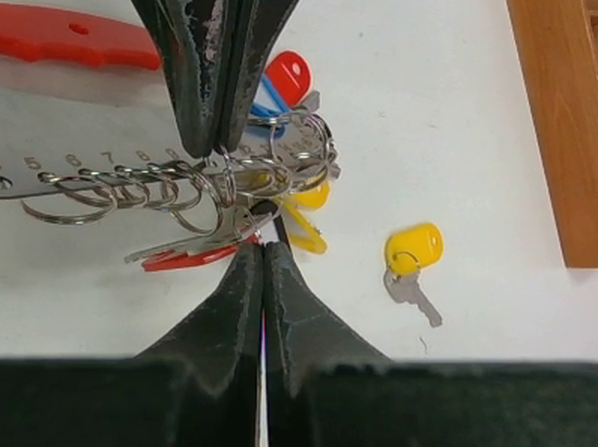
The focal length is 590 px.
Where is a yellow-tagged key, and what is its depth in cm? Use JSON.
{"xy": [413, 248], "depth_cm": 30.6}
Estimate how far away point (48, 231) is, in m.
0.192
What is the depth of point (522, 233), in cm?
38.9
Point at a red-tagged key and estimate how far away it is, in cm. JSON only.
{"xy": [290, 75], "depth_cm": 26.4}
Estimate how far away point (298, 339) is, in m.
0.084
